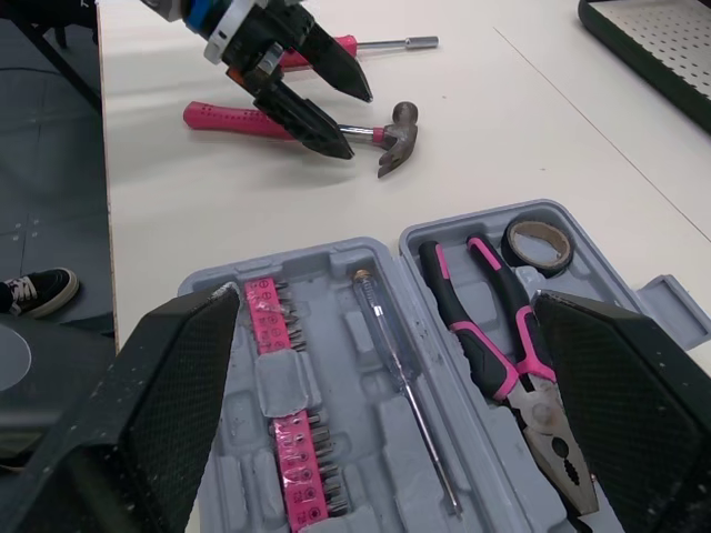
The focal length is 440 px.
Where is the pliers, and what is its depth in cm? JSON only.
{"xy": [522, 383], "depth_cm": 22.6}
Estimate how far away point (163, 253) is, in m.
0.277
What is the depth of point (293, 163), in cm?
32.8
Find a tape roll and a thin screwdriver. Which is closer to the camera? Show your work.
Tape roll: pixel (529, 228), depth ≈ 28.5 cm
Thin screwdriver: pixel (367, 289), depth ≈ 25.0 cm
Depths: 25.0 < 28.5
Closer: thin screwdriver
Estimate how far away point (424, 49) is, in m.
0.435
